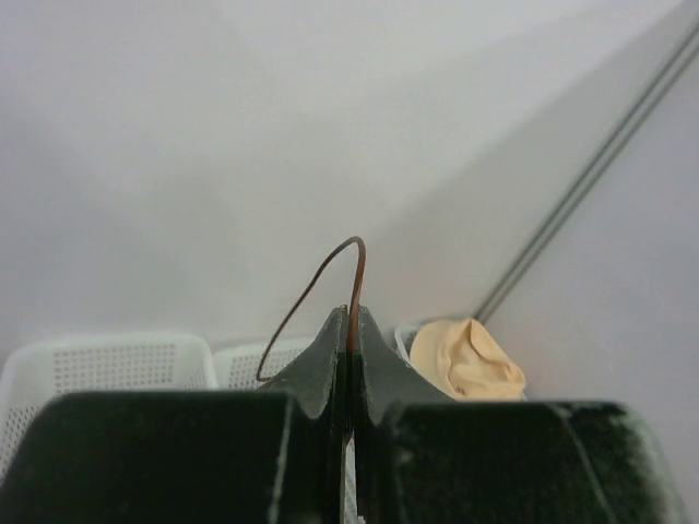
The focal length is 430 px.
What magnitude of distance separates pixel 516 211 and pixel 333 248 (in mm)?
366

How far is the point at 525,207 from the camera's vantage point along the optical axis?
32.14 inches

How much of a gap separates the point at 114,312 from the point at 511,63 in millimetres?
666

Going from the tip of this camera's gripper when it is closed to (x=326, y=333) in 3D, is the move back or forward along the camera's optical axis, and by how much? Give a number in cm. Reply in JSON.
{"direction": "back", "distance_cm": 3.5}

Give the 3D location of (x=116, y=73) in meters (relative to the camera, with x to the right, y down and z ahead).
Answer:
(-0.238, -0.189, 0.421)

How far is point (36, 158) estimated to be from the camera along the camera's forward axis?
1.460ft

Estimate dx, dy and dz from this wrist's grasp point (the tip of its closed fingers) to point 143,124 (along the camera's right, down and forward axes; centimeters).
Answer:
(-23.0, -17.0, 31.3)

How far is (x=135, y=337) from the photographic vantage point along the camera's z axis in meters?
0.66

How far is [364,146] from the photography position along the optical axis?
0.59m

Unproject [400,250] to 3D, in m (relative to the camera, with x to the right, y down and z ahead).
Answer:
(0.079, -0.023, 0.761)

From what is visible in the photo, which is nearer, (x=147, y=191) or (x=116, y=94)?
(x=116, y=94)

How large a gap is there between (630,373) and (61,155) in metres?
0.89

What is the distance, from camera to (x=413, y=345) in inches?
35.55

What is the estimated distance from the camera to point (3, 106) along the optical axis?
0.40 metres

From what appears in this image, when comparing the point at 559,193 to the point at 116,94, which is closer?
the point at 116,94

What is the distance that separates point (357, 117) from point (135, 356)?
1.627 ft

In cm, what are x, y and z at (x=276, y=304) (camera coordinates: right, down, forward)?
(-13.5, 6.9, 73.4)

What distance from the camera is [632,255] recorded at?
736 mm

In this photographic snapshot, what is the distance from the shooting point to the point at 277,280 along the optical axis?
0.70m

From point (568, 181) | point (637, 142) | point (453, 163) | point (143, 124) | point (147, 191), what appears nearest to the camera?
point (143, 124)

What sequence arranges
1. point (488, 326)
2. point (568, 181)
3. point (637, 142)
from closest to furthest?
point (637, 142)
point (568, 181)
point (488, 326)

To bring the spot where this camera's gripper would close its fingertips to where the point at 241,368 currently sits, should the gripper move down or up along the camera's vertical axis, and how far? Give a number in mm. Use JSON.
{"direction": "down", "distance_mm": 161}

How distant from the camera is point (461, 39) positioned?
0.54 meters

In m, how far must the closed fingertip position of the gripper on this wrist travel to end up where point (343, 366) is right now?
0.06

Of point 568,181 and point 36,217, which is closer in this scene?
point 36,217

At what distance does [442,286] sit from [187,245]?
51.5cm

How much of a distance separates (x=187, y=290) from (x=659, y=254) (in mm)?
761
